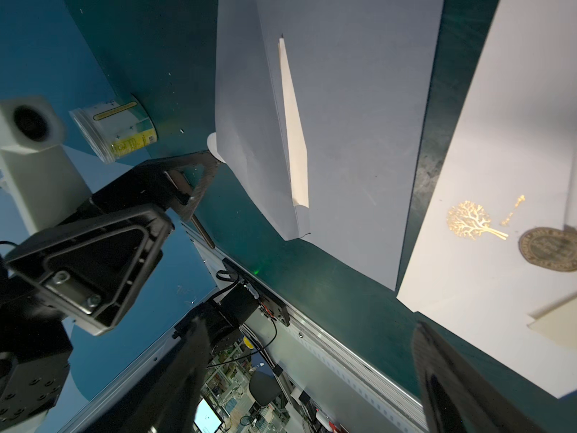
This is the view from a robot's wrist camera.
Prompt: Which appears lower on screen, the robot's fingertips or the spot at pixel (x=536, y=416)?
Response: the spot at pixel (x=536, y=416)

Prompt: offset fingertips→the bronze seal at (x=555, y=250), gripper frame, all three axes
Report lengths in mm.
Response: 119 to the right, then 16 up, then 33 forward

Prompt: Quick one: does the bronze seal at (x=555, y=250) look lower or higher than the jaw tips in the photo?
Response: higher

